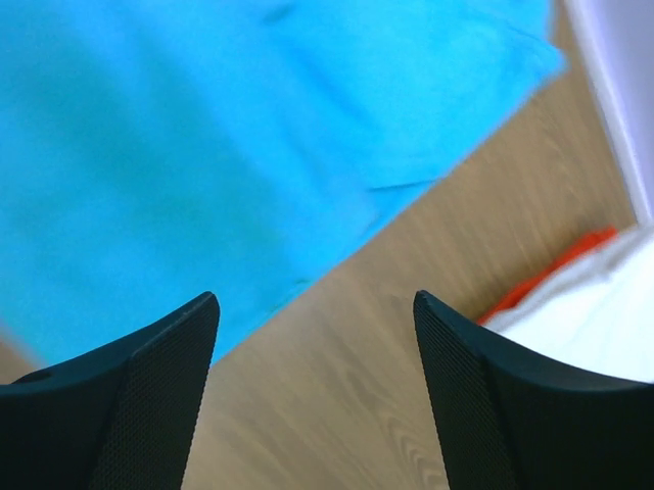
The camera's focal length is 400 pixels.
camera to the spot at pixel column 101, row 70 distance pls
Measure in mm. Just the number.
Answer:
210
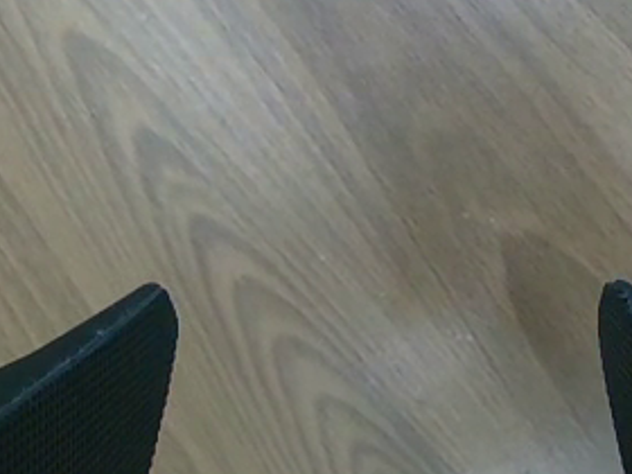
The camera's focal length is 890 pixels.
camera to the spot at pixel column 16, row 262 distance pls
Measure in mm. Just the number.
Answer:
273
